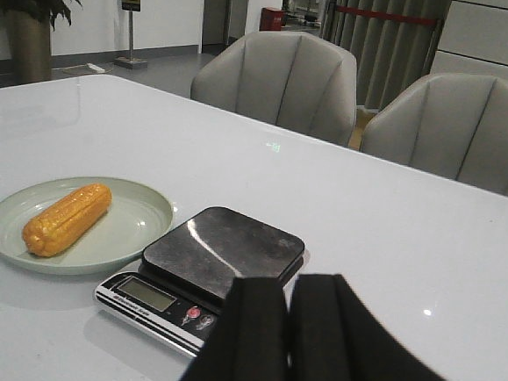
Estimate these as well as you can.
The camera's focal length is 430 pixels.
Which is nearer to us in this shot, the plate or the scale?
The scale is the nearer one.
Is the corn's width under 60 mm?
yep
Now find how far the plate at [139, 215] is from the scale at [170, 293]. A rough figure will do.
Looks like 173 mm.
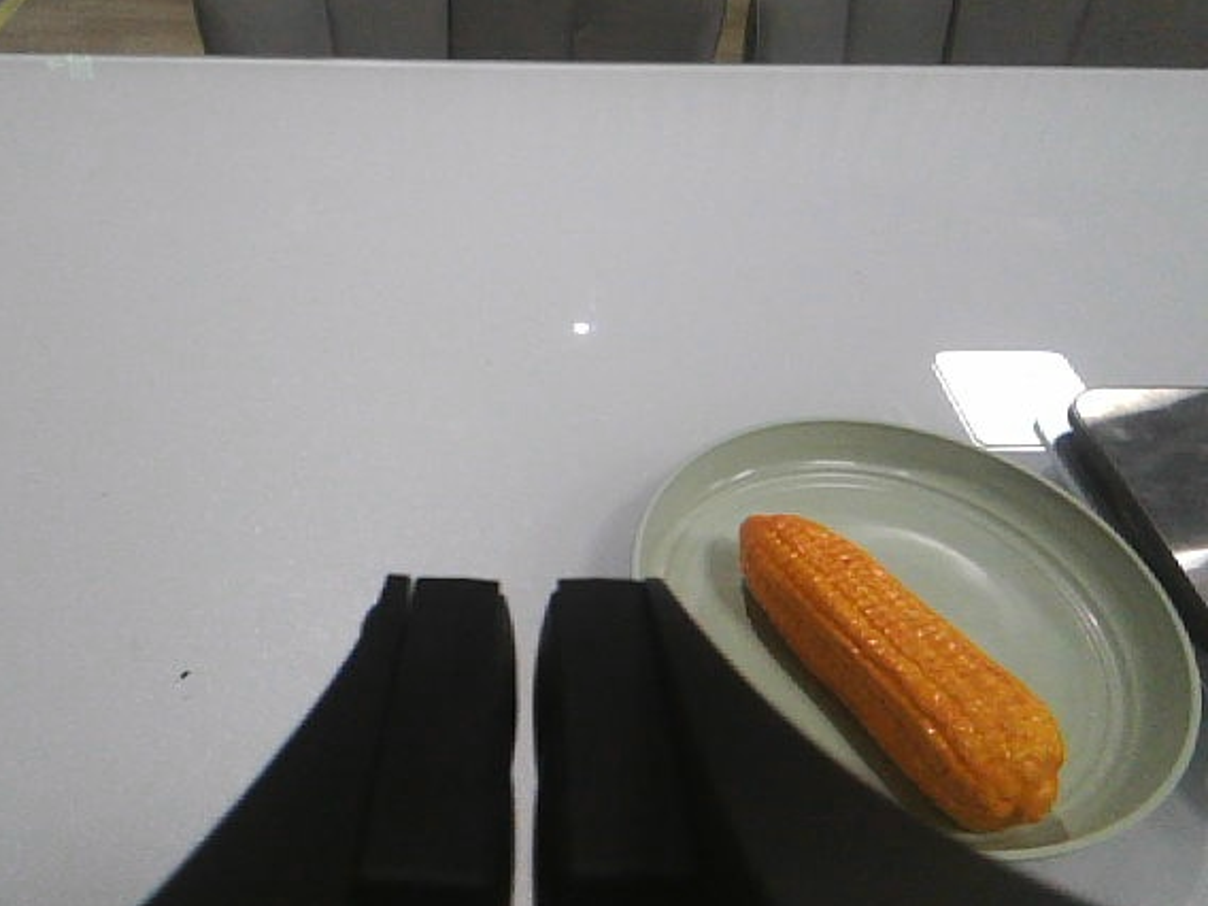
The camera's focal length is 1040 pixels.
Which is nearer to us in this shot, the plate or the corn?
The corn is the nearer one.
Now find how far the plate at [987, 541] is from the corn at [968, 732]. A rough figure will do.
Looks like 128 mm.
